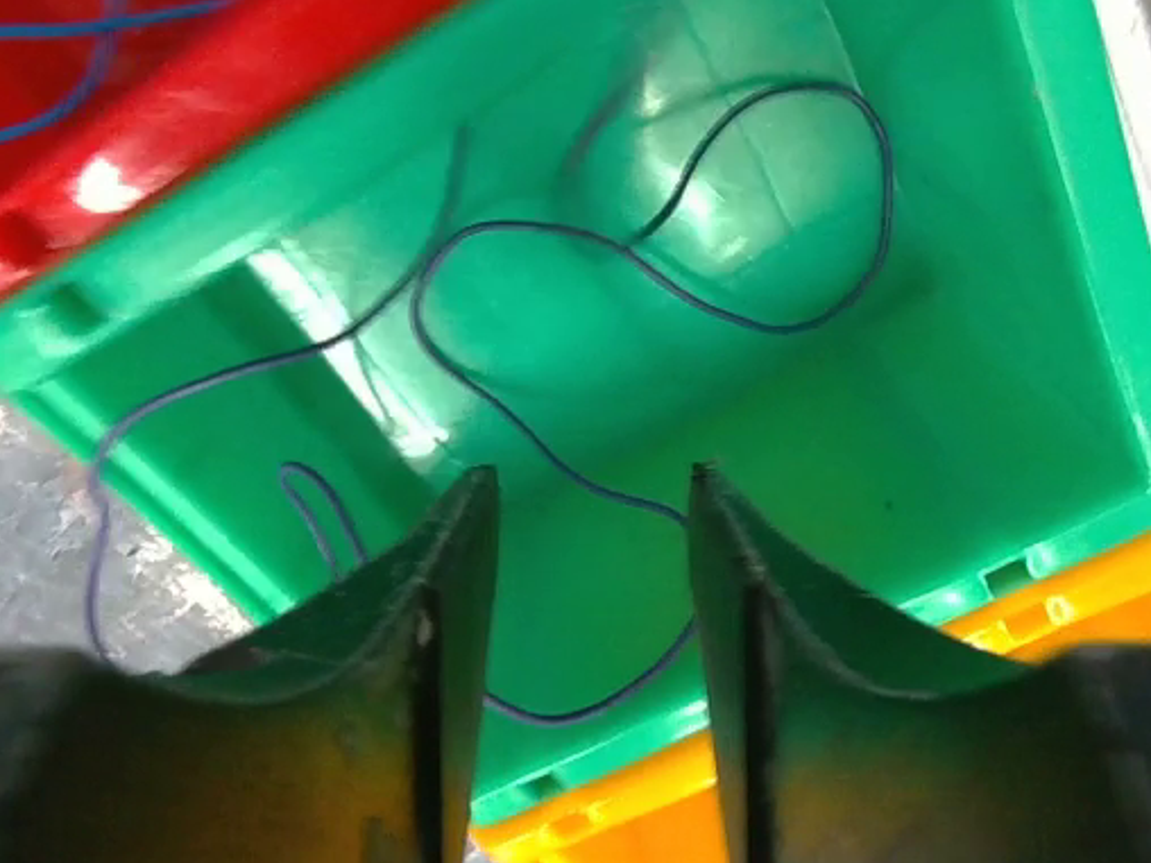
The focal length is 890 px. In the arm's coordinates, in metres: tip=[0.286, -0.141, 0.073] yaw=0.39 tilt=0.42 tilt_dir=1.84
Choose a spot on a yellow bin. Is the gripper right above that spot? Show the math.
Yellow bin: pixel (624, 850)
Spot straight below the gripper: (575, 347)
Offset right in the picture ≈ 0.010 m
Offset up in the picture ≈ -0.145 m
Picture right, in the arm's axes = (cos(yaw), sin(yaw)) = (cos(0.39), sin(0.39)) = (0.925, 0.380)
Picture up, in the arm's axes = (-sin(yaw), cos(yaw)) = (-0.380, 0.925)
Move = offset right × picture right + offset up × picture up = 0.010 × (0.925, 0.380) + (-0.145) × (-0.380, 0.925) = (0.064, -0.130) m
Target = tip + move = (0.286, -0.141) + (0.064, -0.130) = (0.350, -0.271) m
Length of the move = √(0.064² + (-0.130)²) = 0.145 m
Lined up (within 0.02 m)? 0.145 ≥ 0.02, so no
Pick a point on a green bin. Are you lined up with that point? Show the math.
Green bin: pixel (986, 424)
Spot straight below the gripper: (575, 347)
Offset right in the picture ≈ 0.075 m
Offset up in the picture ≈ 0.003 m
Picture right, in the arm's axes = (cos(yaw), sin(yaw)) = (cos(0.39), sin(0.39)) = (0.925, 0.380)
Picture up, in the arm's axes = (-sin(yaw), cos(yaw)) = (-0.380, 0.925)
Move = offset right × picture right + offset up × picture up = 0.075 × (0.925, 0.380) + 0.003 × (-0.380, 0.925) = (0.068, 0.031) m
Target = tip + move = (0.286, -0.141) + (0.068, 0.031) = (0.354, -0.110) m
Length of the move = √(0.068² + 0.031²) = 0.075 m
Lined up (within 0.02 m)? 0.075 ≥ 0.02, so no
